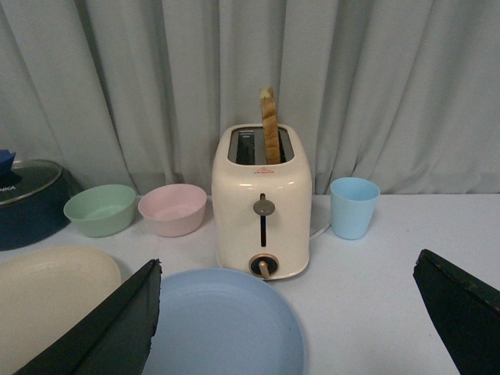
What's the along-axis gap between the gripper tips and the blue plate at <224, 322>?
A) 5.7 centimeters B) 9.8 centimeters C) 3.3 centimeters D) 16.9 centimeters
D)

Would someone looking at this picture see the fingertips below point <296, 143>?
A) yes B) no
A)

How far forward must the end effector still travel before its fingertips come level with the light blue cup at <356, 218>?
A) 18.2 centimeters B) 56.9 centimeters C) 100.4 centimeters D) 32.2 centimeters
D)

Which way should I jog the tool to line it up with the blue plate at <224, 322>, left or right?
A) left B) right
A)

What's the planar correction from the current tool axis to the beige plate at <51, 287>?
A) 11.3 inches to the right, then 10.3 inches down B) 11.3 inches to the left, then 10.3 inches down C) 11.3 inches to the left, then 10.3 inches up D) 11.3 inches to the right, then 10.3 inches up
B)

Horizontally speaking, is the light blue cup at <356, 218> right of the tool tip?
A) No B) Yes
B)

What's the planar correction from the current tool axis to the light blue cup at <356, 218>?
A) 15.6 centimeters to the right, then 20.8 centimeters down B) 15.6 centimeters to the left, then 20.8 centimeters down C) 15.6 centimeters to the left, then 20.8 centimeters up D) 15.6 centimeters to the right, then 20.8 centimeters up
A)

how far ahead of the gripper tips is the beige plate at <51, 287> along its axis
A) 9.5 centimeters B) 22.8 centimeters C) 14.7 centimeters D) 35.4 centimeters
B)

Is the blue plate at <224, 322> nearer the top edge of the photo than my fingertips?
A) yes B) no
B)

